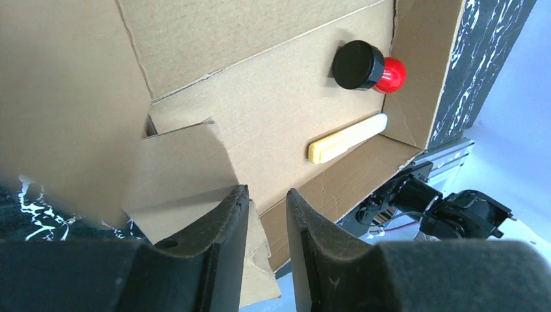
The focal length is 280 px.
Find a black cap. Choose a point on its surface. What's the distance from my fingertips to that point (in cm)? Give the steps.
Where the fingertips would meet: pixel (265, 192), depth ≈ 14.9 cm
Black cap: pixel (358, 61), depth ≈ 23.5 cm
Ahead = object depth - fingertip depth = 23.5 - 14.9 = 8.6 cm
Right of the fingertips ≈ 7.7 cm
Down from the fingertips ≈ -9.9 cm
Distance = sqrt(ahead^2 + right^2 + down^2) = sqrt(8.6^2 + 7.7^2 + (-9.9)^2) = 15.2 cm
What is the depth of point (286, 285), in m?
0.410
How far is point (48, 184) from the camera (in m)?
0.165
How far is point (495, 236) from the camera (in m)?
0.371
